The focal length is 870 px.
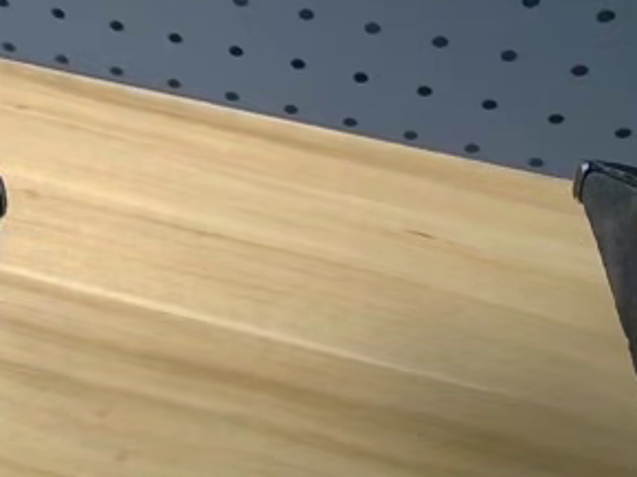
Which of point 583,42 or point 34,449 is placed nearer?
point 34,449

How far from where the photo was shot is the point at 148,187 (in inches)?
12.10

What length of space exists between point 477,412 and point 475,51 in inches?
4.50

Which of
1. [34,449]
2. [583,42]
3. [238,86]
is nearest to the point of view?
[34,449]

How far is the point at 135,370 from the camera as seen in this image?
0.265 meters

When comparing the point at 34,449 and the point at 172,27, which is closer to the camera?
the point at 34,449

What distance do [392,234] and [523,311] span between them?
1.95 inches

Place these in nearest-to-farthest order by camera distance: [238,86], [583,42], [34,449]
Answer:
[34,449], [583,42], [238,86]

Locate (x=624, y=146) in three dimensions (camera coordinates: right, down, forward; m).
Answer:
(0.106, -0.033, 0.313)

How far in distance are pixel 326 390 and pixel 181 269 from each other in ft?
0.202

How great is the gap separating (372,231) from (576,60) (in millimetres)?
88

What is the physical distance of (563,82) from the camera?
0.295 meters

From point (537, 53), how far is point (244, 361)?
0.136 m

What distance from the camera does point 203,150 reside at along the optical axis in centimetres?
32.2

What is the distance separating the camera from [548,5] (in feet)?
0.889

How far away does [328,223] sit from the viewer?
0.310 m

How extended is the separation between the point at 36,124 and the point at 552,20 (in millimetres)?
187

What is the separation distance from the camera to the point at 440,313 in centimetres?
29.5

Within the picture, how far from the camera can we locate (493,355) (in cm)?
28.8

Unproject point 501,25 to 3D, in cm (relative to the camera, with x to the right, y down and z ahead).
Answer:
(5.9, -6.8, 27.9)

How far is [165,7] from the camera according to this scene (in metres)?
0.296

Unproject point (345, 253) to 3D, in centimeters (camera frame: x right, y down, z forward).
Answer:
(0.9, 0.5, 30.3)

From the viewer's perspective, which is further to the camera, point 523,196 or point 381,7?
point 523,196
